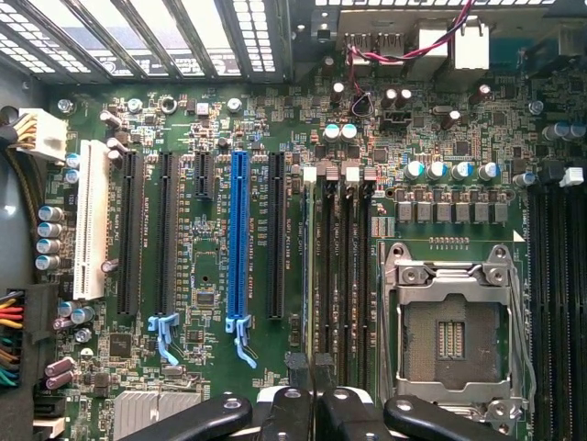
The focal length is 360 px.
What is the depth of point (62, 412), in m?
0.199
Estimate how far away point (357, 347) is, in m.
0.195
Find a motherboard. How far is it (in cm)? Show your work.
Position in the image: (239, 229)
Edges: (41, 255), (546, 254)
Size in the image = √((546 − 41)² + (255 − 254)²) = 505 px
Actual size ≈ 28.0 cm
Distance from the camera = focal length × actual size ÷ size in the image = 360 × 28.0 ÷ 505 = 20.0 cm
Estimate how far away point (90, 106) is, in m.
0.211
